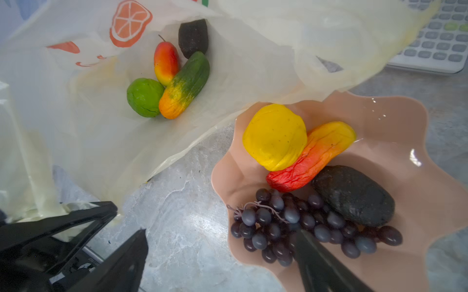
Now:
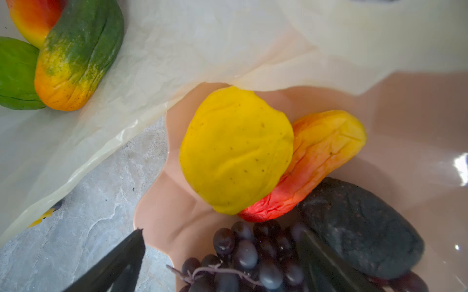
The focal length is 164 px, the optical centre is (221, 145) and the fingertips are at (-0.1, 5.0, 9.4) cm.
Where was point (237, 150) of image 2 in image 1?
[275, 130]
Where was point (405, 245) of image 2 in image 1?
[378, 199]
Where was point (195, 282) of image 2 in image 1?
[246, 209]
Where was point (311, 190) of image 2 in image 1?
[321, 168]
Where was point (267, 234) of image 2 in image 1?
[290, 199]
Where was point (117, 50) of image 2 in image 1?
[203, 86]
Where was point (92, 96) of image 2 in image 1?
[184, 111]
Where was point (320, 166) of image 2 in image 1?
[325, 152]
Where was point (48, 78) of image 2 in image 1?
[169, 99]
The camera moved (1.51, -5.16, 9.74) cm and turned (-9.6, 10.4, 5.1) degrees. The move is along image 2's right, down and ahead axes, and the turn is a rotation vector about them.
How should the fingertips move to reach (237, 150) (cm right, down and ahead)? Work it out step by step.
Same point in image 1: (275, 130)
Lens distortion: small
With the camera's turn undone = (275, 130) rotated by (9.6, -10.4, -5.1) degrees = (242, 99)
Disparity in y = 99 - 150 = -51 px
Pixels from centre = 99 - 145 = -46 px
Depth = (focal length · move down - pixels from centre · move ahead) / disparity = (164 · (-5.16) - (-46) · 9.74) / (-51) = (-846.24 - (-448.04)) / (-51) = -398.2 / (-51) = 7.8 cm
Right of the camera = (x - centre x) · depth / focal length = (237 - 221) · 7.8 / 164 = 0.8 cm
Down from the camera = (y - centre y) · depth / focal length = (150 - 145) · 7.8 / 164 = 0.2 cm
Offset = (right, down, depth) - fingertips = (0.8, 0.2, 7.8) - (-0.1, 5.0, 9.4) = (0.9, -4.8, -1.6) cm
Between the fingers? no
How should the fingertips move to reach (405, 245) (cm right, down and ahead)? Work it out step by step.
Same point in image 1: (378, 199)
Lens distortion: small
With the camera's turn undone = (378, 199) rotated by (9.6, -10.4, -5.1) degrees = (328, 154)
Disparity in y = 154 - 245 = -91 px
Pixels from centre = 154 - 145 = 9 px
Depth = (focal length · move down - pixels from centre · move ahead) / disparity = (164 · (-5.16) - 9 · 9.74) / (-91) = (-846.24 - 87.66) / (-91) = -933.9 / (-91) = 10.3 cm
Right of the camera ≈ 11.6 cm
Down from the camera ≈ 5.8 cm
Offset = (right, down, depth) - fingertips = (11.6, 5.8, 10.3) - (-0.1, 5.0, 9.4) = (11.7, 0.8, 0.9) cm
Between the fingers? no
